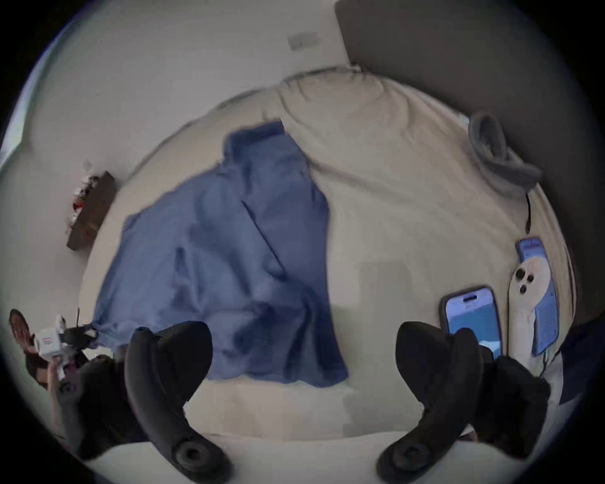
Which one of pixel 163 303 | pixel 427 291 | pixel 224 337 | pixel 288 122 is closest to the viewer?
pixel 427 291

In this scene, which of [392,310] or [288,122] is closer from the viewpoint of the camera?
[392,310]

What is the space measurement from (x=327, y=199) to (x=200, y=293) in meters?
0.216

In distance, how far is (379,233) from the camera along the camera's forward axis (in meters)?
0.194

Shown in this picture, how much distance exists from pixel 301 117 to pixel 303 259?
413 mm

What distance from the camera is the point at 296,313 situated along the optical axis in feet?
0.565

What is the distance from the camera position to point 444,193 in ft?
0.635

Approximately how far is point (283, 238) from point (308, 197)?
67 mm

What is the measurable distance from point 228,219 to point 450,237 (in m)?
0.315

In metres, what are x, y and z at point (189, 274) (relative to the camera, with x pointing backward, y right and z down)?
(-0.233, -0.170, 0.048)

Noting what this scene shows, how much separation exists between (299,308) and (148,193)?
27.80 inches

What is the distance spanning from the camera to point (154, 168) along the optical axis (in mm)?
670

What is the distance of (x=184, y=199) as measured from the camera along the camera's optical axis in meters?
0.348

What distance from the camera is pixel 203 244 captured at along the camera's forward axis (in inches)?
9.95

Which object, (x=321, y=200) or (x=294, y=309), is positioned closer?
(x=294, y=309)

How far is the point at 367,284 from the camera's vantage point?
6.78 inches

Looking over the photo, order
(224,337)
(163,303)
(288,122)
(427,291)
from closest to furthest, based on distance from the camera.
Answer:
(427,291) < (224,337) < (163,303) < (288,122)

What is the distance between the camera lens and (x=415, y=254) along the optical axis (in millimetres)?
171

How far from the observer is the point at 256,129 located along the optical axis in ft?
1.169

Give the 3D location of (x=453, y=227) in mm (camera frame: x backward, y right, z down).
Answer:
(-170, 187, -18)

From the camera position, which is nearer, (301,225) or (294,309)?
(294,309)

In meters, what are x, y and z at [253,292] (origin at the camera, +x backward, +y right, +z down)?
(-0.199, -0.057, 0.058)

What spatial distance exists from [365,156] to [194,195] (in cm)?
35.0
